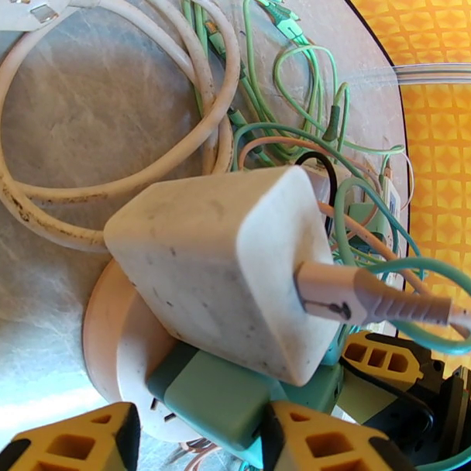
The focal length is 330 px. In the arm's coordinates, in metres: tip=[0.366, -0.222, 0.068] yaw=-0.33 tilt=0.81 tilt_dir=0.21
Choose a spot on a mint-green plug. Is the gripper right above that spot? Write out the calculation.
Mint-green plug: at (214, 399)
Spot straight below the gripper: (200, 408)
Offset right in the picture: about 0.002 m
Offset up in the picture: about 0.004 m
Picture right, in the arm's axes = (cos(yaw), sin(yaw)) = (cos(-0.33), sin(-0.33)) = (0.946, -0.324)
Picture up, in the arm's axes = (-sin(yaw), cos(yaw)) = (0.324, 0.946)
Move = offset right * picture right + offset up * picture up = 0.002 * (0.946, -0.324) + 0.004 * (0.324, 0.946) = (0.003, 0.003) m
Goal = tip + move = (0.366, -0.222) + (0.003, 0.003) = (0.369, -0.219) m
Length of the move = sqrt(0.003^2 + 0.003^2) = 0.004 m
Lined up (within 0.02 m)? 0.004 < 0.02, so yes
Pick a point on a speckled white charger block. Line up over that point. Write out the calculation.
Speckled white charger block: at (221, 271)
Spot straight below the gripper: (200, 408)
Offset right in the picture: about -0.016 m (measured parallel to the ground, though from here the point appears right of the landing spot)
Offset up in the picture: about 0.047 m
Picture right, in the arm's axes = (cos(yaw), sin(yaw)) = (cos(-0.33), sin(-0.33)) = (0.946, -0.324)
Picture up, in the arm's axes = (-sin(yaw), cos(yaw)) = (0.324, 0.946)
Move = offset right * picture right + offset up * picture up = -0.016 * (0.946, -0.324) + 0.047 * (0.324, 0.946) = (0.000, 0.050) m
Goal = tip + move = (0.366, -0.222) + (0.000, 0.050) = (0.366, -0.172) m
Length of the move = sqrt(0.000^2 + 0.050^2) = 0.050 m
Lined up before moving (within 0.02 m)? 0.050 >= 0.02, so no
